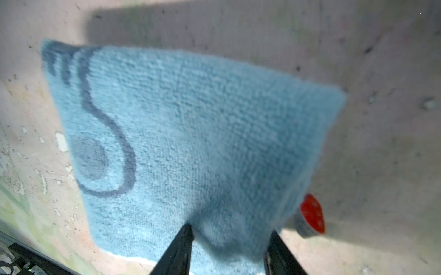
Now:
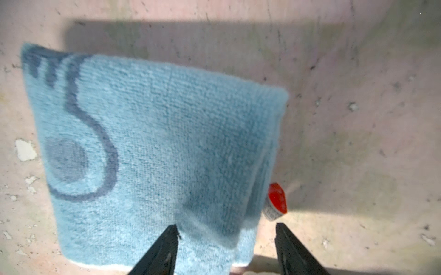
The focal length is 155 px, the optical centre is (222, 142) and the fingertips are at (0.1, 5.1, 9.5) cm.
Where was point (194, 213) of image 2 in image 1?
[213, 222]
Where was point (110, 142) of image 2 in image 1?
[126, 141]
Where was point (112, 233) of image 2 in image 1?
[134, 231]
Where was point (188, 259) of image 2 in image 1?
[207, 267]
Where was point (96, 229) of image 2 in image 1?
[120, 225]
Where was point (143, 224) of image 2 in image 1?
[165, 223]
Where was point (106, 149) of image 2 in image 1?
[123, 149]
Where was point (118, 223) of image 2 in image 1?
[139, 222]
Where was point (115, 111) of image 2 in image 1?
[127, 109]
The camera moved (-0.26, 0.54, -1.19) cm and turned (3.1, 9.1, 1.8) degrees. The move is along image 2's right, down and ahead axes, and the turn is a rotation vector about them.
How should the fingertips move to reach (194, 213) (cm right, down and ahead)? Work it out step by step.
In image 1: (213, 222)
Lens distortion: small
Without the rotation = (213, 222) rotated by (-3.1, -9.1, -1.8) degrees = (190, 235)
Shift in y = 235 - 213 = 22 px
Pixels from centre = 235 - 142 = 93 px
Depth = (focal length * move down - pixels from centre * move ahead) / shift = (155 * 0.54 - 93 * (-1.19)) / 22 = (83.7 - (-110.67)) / 22 = 194.37 / 22 = 8.8 cm
Right of the camera: about -1.6 cm
Down from the camera: about 3.8 cm
Offset = (right, down, depth) - fingertips = (-1.6, 3.8, 8.8) - (0.1, 5.1, 9.5) = (-1.7, -1.3, -0.7) cm
Between the fingers? maybe
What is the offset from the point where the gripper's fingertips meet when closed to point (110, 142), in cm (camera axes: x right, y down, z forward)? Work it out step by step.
In image 1: (126, 141)
Lens distortion: small
Without the rotation = (126, 141) rotated by (-3.1, -9.1, -1.8) degrees = (88, 154)
Shift in x = 88 - 110 = -22 px
Pixels from centre = 88 - 222 = -134 px
Depth = (focal length * move right - pixels from centre * move ahead) / shift = (155 * (-0.26) - (-134) * (-1.19)) / (-22) = (-40.3 - 159.46) / (-22) = -199.76 / (-22) = 9.1 cm
Right of the camera = (x - centre x) * depth / focal length = (110 - 222) * 9.1 / 155 = -6.6 cm
Down from the camera = (y - centre y) * depth / focal length = (142 - 142) * 9.1 / 155 = 0.0 cm
Offset = (right, down, depth) - fingertips = (-6.6, 0.0, 9.1) - (0.1, 5.1, 9.5) = (-6.7, -5.1, -0.4) cm
Between the fingers? no
